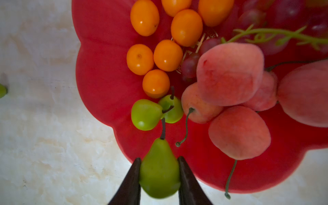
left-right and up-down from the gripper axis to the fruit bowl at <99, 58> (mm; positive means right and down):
-66, -66
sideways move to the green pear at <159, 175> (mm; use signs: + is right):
1
